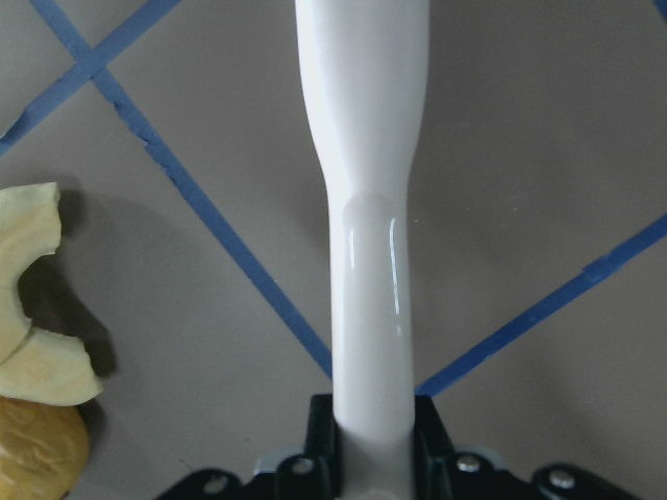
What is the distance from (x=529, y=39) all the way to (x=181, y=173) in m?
0.18

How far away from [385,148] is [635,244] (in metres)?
0.18

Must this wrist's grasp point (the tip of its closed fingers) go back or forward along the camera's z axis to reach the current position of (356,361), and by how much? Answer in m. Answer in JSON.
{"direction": "back", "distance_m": 0.027}

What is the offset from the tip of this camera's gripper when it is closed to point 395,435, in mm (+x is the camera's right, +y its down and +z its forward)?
(4, -9, -29)

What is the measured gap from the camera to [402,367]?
0.13 metres

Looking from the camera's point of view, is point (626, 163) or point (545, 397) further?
point (545, 397)

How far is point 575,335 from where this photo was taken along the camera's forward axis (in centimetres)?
25.4

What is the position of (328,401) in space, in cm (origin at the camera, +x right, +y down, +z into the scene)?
(-0.3, 4.8, 14.9)

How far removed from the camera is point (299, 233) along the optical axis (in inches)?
9.73

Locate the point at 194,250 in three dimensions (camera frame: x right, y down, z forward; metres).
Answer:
(-0.075, 0.002, 0.250)

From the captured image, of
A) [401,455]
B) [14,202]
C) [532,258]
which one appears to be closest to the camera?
[401,455]

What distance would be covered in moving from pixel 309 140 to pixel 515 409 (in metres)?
0.18

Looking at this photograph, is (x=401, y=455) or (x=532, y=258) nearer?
(x=401, y=455)

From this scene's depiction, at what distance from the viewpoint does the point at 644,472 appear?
0.27 meters

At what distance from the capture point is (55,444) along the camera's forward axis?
0.784 ft

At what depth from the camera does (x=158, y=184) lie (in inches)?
9.62

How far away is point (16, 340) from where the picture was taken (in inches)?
8.79

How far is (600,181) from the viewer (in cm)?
24.0

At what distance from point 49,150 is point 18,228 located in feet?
0.15

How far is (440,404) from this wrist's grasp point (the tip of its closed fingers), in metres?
0.11

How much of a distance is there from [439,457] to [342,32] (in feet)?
0.38

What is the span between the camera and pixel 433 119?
0.777ft

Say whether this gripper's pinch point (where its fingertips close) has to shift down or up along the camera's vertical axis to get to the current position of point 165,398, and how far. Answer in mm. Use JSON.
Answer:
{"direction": "down", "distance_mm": 23}

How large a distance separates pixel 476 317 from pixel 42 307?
23.2cm

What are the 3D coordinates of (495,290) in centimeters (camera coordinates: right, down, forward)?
(8.1, 2.3, 25.1)

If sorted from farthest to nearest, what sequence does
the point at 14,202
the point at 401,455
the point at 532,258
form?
the point at 532,258 > the point at 14,202 > the point at 401,455
